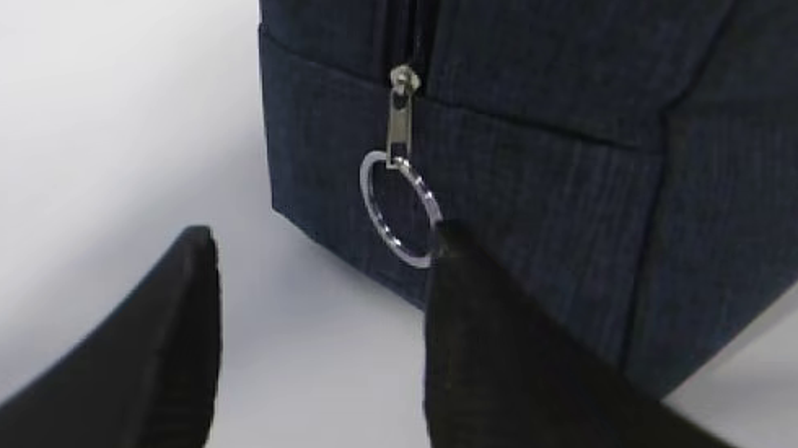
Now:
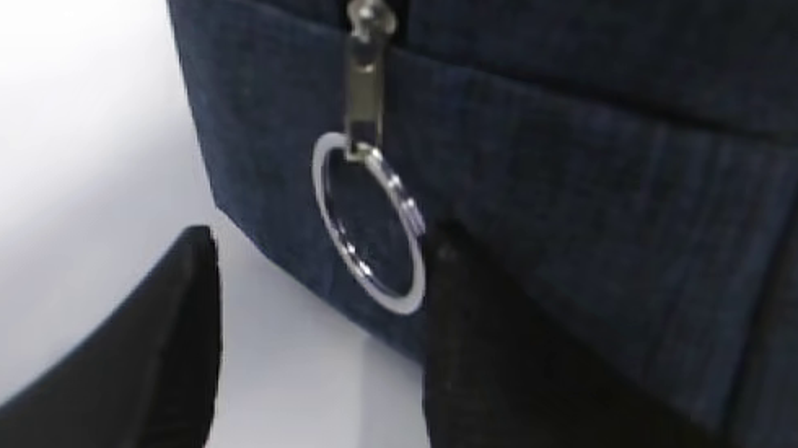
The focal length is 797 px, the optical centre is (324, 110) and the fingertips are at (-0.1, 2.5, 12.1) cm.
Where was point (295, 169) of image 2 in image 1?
[347, 176]
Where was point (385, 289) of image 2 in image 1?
[409, 252]
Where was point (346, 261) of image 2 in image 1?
[382, 237]
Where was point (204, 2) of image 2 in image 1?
[291, 67]
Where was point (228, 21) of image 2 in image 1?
[307, 80]
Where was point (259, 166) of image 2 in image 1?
[319, 176]
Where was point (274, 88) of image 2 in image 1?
[335, 123]
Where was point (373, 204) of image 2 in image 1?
[402, 197]
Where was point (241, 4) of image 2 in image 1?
[318, 69]
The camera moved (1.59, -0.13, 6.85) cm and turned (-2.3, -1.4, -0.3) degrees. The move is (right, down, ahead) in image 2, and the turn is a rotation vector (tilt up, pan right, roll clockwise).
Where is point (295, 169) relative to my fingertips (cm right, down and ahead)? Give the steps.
In image 1: (347, 176)
Lens distortion: small
Without the rotation = (347, 176) rotated by (2.3, 1.4, 0.3) degrees = (366, 144)
Shift in x = 366 - 295 = 71 px
Pixels from centre = 366 - 324 = 42 px
Depth = (focal length · move right - pixels from centre · move ahead) / shift = (797 · 1.59 - 42 · 6.85) / 71 = (1267.23 - 287.7) / 71 = 979.53 / 71 = 13.8 cm
Right of the camera = (x - centre x) · depth / focal length = (295 - 324) · 13.8 / 797 = -0.5 cm
Down from the camera = (y - centre y) · depth / focal length = (169 - 110) · 13.8 / 797 = 1.0 cm
From the fingertips = (right, down, depth) - fingertips = (-0.5, 1.0, 13.8) - (-0.1, 2.5, 12.1) = (-0.4, -1.5, 1.7) cm
If I closed now, would that point be between the fingertips? no
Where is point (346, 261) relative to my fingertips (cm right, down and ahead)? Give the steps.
In image 1: (382, 237)
Lens distortion: small
Without the rotation = (382, 237) rotated by (2.3, 1.4, 0.3) degrees = (401, 205)
Shift in y = 205 - 261 = -56 px
Pixels from centre = 205 - 110 = 95 px
Depth = (focal length · move down - pixels from centre · move ahead) / shift = (797 · (-0.13) - 95 · 6.85) / (-56) = (-103.61 - 650.75) / (-56) = -754.36 / (-56) = 13.5 cm
Right of the camera = (x - centre x) · depth / focal length = (346 - 324) · 13.5 / 797 = 0.4 cm
Down from the camera = (y - centre y) · depth / focal length = (261 - 110) · 13.5 / 797 = 2.6 cm
From the fingertips = (right, down, depth) - fingertips = (0.4, 2.6, 13.5) - (-0.1, 2.5, 12.1) = (0.5, 0.1, 1.4) cm
If I closed now, would that point be between the fingertips? maybe
